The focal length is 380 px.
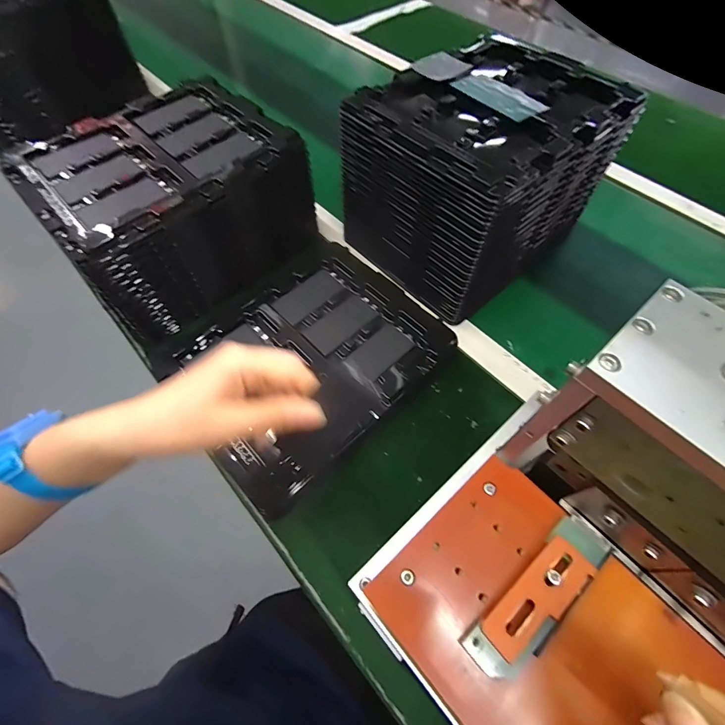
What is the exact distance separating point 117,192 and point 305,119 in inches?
40.82

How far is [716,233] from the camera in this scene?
545 mm

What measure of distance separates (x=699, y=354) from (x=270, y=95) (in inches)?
56.37

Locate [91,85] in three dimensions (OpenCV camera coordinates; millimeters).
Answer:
(-505, -516, 702)

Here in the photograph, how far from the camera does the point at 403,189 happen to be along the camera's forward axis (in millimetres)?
407

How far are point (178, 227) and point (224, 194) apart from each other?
0.06m

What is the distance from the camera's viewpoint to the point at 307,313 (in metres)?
0.45

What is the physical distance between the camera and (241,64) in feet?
3.92

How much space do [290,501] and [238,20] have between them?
4.606 ft

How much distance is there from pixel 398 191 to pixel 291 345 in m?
0.21

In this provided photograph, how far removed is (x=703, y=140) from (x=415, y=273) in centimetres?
69.2

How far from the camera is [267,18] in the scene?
1.08m

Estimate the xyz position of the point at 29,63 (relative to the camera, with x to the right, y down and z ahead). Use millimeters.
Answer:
(-561, -503, 634)

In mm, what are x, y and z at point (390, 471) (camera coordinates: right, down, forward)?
(30, 115, 395)

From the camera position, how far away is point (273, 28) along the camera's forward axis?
42.57 inches

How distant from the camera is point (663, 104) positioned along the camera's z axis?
72.7 centimetres

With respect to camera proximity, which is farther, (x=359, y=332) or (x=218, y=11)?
(x=218, y=11)

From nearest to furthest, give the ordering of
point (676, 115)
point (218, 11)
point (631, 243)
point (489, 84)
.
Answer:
point (489, 84) → point (631, 243) → point (676, 115) → point (218, 11)

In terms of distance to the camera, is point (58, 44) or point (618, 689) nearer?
point (618, 689)

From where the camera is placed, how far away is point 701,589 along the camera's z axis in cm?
21.2

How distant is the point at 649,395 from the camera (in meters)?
0.17

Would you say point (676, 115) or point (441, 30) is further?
point (441, 30)

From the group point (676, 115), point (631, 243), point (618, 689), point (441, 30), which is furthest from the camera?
point (441, 30)
